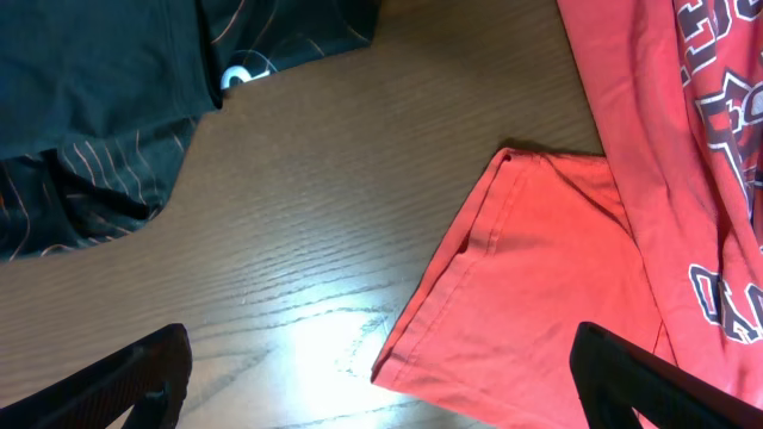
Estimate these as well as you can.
how far r the fingers from the patterned cloth at (86, 190)
In inches, please. Tell me briefly. Answer: Looks like 9.5 in.
how far r the fingers from the black cloth at (117, 69)
In inches, please. Tell me briefly. Answer: Looks like 9.3 in.
